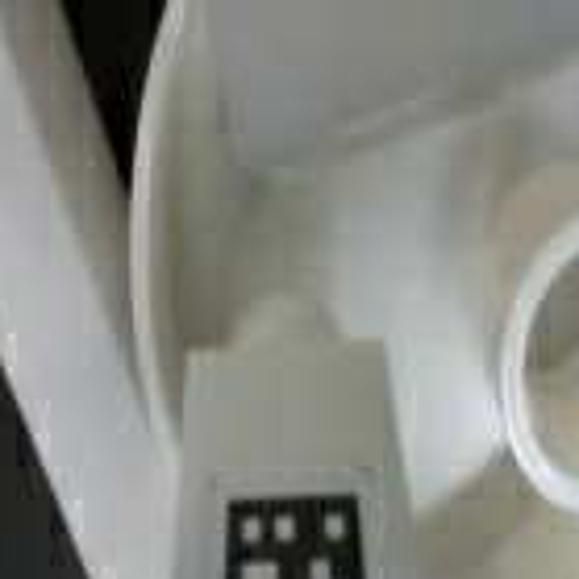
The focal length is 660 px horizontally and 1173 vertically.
The distance between the lens and the spot at pixel (564, 456) is 14.0 centimetres.
The segment joining the spot at pixel (193, 247) and the spot at pixel (6, 297) has a length of 3.8 centimetres.
Between the spot at pixel (56, 268) and the spot at pixel (81, 56), the one closer to the camera is the spot at pixel (56, 268).
